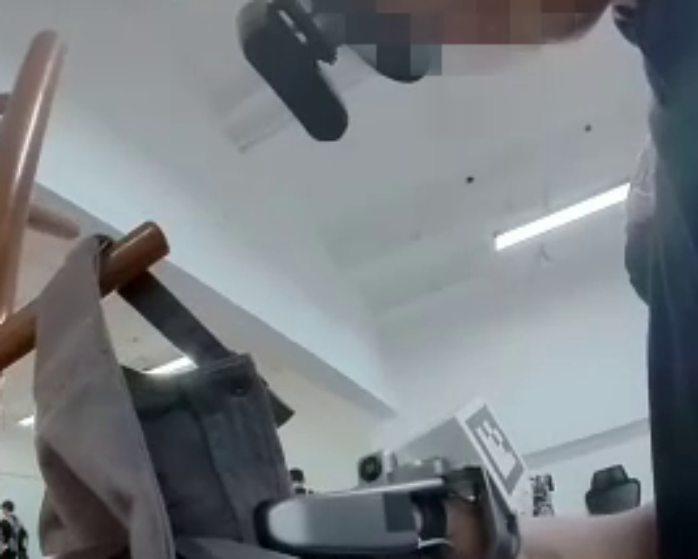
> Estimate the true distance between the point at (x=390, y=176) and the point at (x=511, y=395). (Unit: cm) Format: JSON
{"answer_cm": 234}
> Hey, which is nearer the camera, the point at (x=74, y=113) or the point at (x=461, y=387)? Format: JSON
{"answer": "point at (x=74, y=113)"}
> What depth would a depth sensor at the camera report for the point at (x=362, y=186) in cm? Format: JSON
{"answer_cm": 316}
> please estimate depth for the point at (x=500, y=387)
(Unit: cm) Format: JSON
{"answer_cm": 398}
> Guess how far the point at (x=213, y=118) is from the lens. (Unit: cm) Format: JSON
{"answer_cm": 225}
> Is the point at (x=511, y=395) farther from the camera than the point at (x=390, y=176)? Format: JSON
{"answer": true}
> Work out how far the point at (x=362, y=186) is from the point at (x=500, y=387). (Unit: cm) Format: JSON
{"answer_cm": 233}
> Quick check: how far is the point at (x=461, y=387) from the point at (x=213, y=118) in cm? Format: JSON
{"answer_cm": 329}
